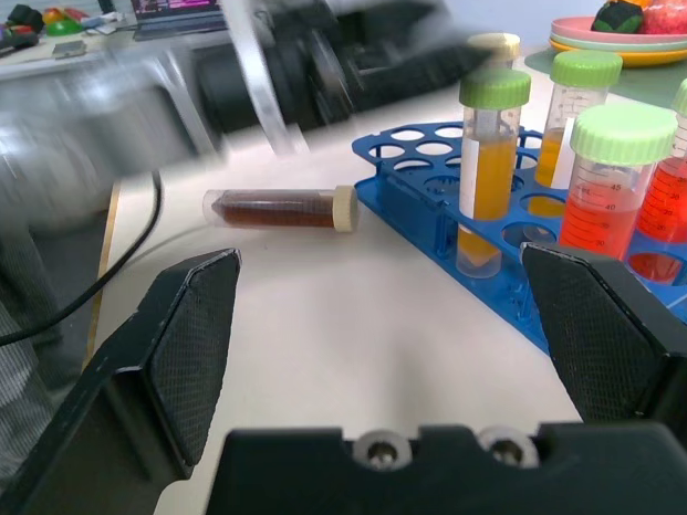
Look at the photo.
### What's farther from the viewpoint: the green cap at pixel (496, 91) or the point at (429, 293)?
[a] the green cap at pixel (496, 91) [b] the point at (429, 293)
b

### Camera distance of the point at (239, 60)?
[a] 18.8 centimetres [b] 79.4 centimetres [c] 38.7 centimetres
a

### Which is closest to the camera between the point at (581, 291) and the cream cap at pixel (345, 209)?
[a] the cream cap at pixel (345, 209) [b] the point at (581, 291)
b

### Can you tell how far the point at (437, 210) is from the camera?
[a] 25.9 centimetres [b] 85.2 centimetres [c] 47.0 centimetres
a

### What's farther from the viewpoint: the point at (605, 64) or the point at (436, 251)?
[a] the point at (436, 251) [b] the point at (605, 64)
a

